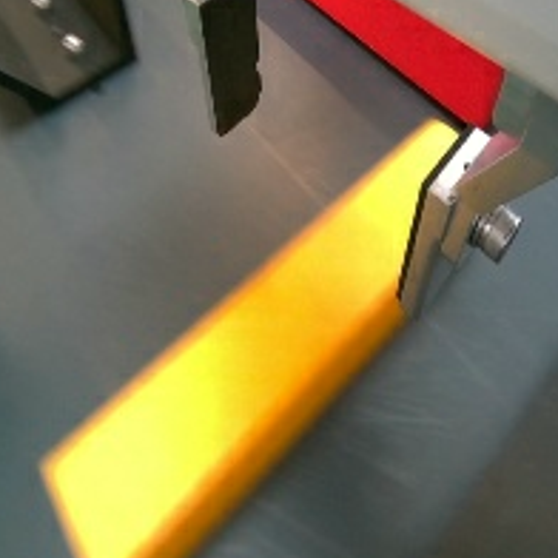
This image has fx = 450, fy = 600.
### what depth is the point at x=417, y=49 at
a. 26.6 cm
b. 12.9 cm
a

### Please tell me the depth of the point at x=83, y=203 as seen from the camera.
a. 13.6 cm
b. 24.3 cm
b

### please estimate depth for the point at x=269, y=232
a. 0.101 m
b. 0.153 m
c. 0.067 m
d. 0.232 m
d

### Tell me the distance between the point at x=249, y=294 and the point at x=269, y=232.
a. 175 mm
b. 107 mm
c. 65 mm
c

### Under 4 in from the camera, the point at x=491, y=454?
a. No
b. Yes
a

